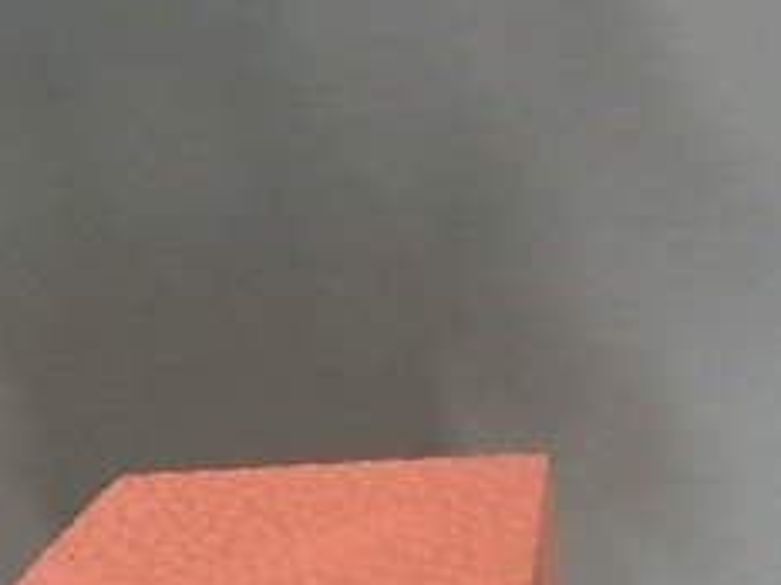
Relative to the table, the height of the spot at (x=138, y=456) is 0 mm.
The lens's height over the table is 230 mm.
